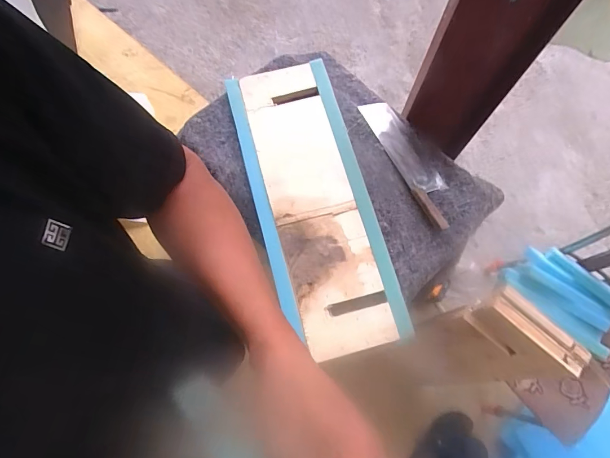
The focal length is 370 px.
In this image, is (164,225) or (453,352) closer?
(164,225)

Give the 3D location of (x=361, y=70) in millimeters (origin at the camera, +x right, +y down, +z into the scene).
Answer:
(309, -861, 1993)

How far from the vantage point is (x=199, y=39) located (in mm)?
2051

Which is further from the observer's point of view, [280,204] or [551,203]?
[551,203]

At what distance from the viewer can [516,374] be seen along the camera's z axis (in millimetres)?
844

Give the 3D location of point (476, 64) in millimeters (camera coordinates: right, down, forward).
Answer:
(385, -370, 820)

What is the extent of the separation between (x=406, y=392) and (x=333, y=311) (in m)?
0.72

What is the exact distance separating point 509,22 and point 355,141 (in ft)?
1.32

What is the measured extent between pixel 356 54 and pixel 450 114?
129.0 cm

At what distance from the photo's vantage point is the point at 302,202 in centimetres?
87.3

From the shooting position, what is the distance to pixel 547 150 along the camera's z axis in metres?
1.70

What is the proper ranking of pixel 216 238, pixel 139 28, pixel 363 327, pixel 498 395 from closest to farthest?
pixel 216 238 → pixel 363 327 → pixel 498 395 → pixel 139 28

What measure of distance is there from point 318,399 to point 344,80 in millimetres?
965

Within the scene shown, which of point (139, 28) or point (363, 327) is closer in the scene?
point (363, 327)

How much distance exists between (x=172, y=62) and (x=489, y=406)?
220.0 cm

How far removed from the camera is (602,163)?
171.7cm

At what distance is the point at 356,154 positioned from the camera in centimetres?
95.2

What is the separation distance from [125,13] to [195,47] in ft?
1.62

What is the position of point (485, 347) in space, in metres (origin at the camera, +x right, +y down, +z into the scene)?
(0.423, 0.279, 0.860)

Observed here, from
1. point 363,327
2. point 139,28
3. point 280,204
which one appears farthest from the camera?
point 139,28

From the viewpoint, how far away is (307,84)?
1006mm

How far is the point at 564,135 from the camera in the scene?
1.75m

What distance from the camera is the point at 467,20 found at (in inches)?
28.96
